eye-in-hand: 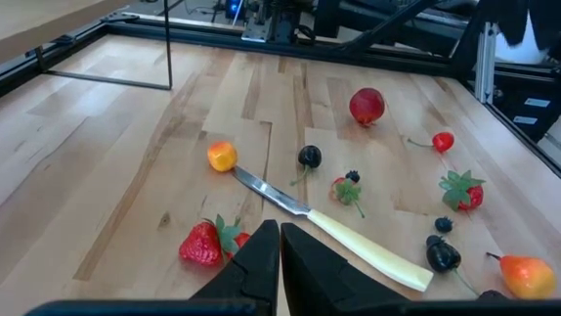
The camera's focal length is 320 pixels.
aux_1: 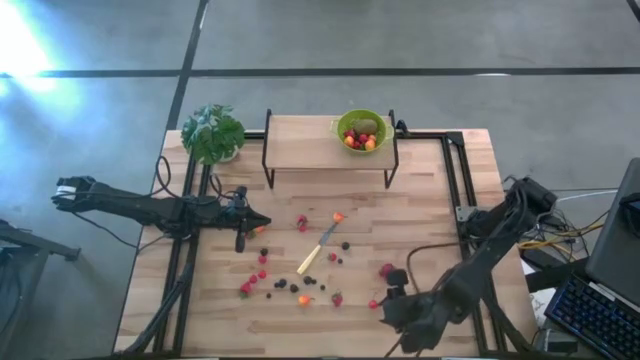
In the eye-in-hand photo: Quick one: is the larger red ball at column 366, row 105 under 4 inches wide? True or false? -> true
